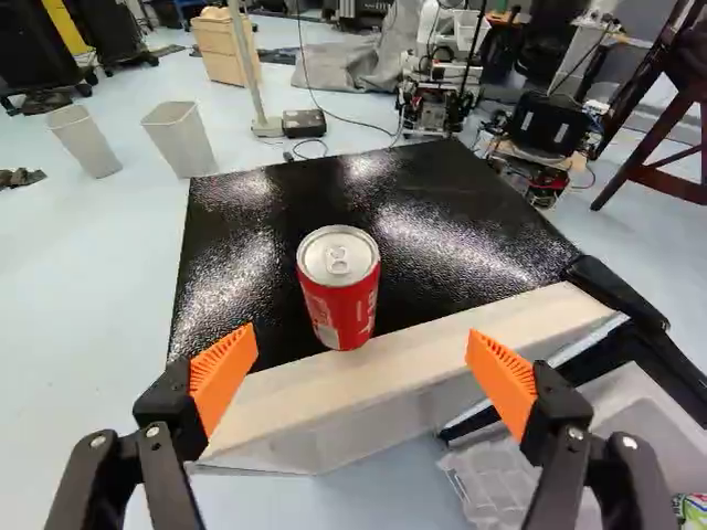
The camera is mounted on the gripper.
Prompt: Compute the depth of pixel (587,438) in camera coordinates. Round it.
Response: 0.1 m

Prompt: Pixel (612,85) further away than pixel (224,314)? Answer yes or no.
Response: yes

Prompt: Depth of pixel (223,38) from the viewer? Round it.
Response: 2.5 m

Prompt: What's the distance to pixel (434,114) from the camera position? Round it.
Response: 2.1 m

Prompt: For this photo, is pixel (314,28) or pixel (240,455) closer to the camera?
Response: pixel (240,455)

